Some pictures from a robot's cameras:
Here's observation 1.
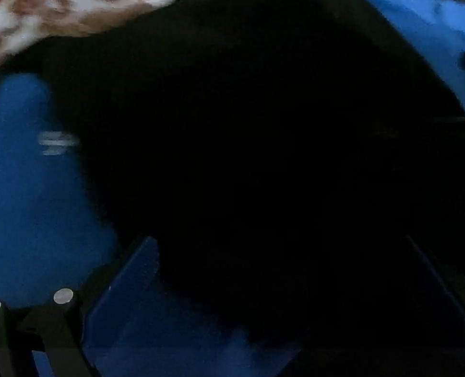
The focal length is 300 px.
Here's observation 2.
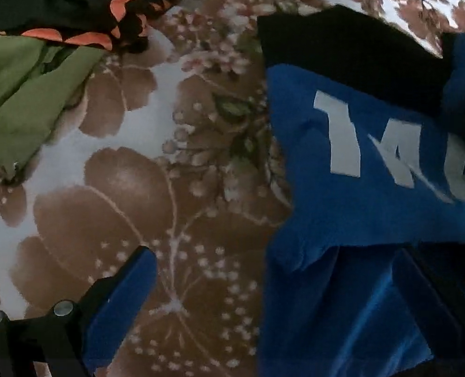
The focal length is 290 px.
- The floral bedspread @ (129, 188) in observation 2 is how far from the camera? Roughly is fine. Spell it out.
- Eight inches
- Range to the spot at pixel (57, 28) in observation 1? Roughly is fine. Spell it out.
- Twelve inches
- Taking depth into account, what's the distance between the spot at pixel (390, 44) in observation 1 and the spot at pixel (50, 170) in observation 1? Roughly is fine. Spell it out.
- Ten inches
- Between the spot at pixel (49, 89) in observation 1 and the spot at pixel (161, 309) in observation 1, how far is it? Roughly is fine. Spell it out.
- Eight inches
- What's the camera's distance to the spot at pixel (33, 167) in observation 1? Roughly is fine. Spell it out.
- Eight inches
